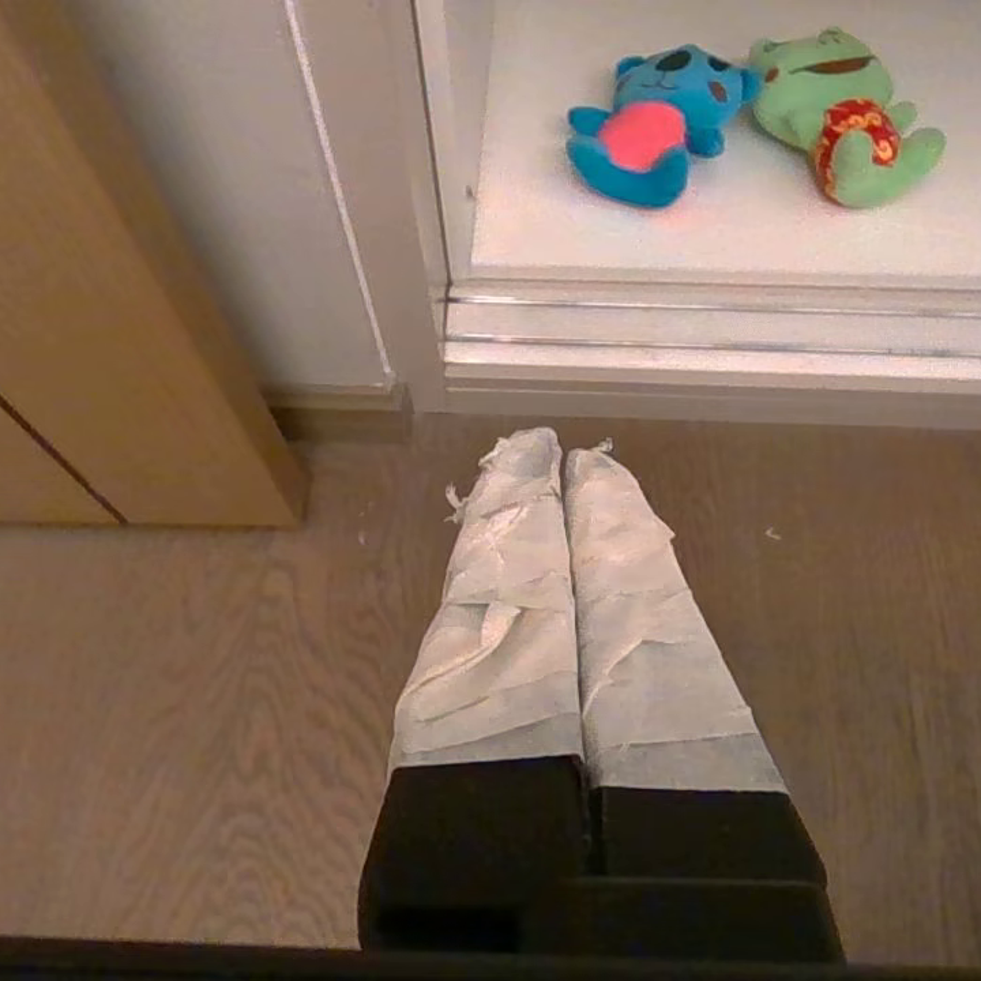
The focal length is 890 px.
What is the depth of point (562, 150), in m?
0.88
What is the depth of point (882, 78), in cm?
81.2
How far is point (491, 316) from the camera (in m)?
0.82
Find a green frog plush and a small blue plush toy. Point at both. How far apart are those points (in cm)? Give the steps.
Green frog plush: at (827, 111), depth ≈ 79.3 cm
Small blue plush toy: at (681, 90), depth ≈ 79.2 cm
Offset in the image plane ≈ 13.4 cm
Depth offset = 79.3 - 79.2 = 0.1 cm
Distance = √(offset in the image plane² + depth offset²) = √(13.4² + 0.1²) = 13.4 cm
